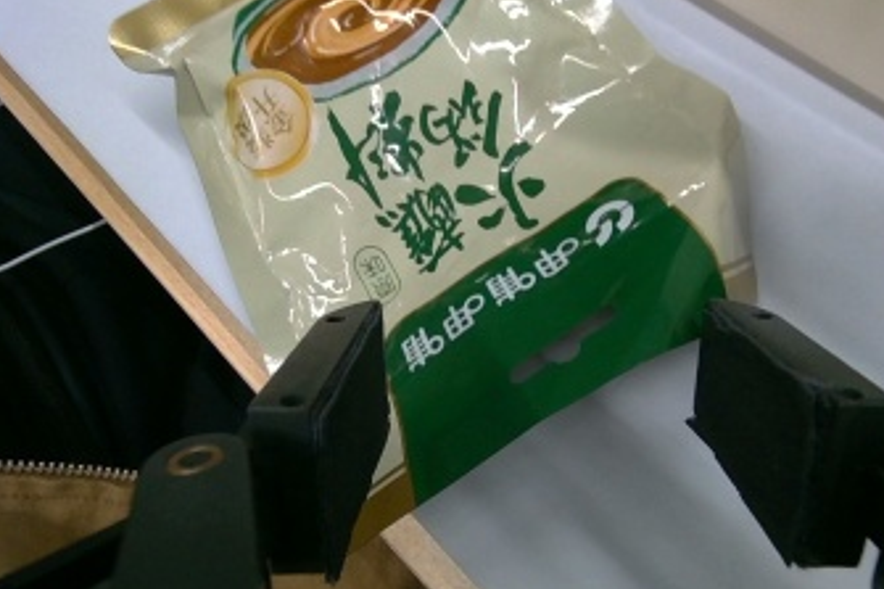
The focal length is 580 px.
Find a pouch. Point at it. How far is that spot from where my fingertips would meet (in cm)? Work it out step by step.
Where the fingertips would meet: at (540, 332), depth ≈ 11.2 cm
Pouch: at (465, 207), depth ≈ 15.5 cm
Ahead = object depth - fingertip depth = 15.5 - 11.2 = 4.3 cm
Right of the fingertips ≈ -1.7 cm
Down from the fingertips ≈ -3.1 cm
Distance = √(ahead² + right² + down²) = √(4.3² + (-1.7)² + (-3.1)²) = 5.6 cm
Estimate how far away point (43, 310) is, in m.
0.25
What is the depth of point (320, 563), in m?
0.07
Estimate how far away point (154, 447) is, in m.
0.24
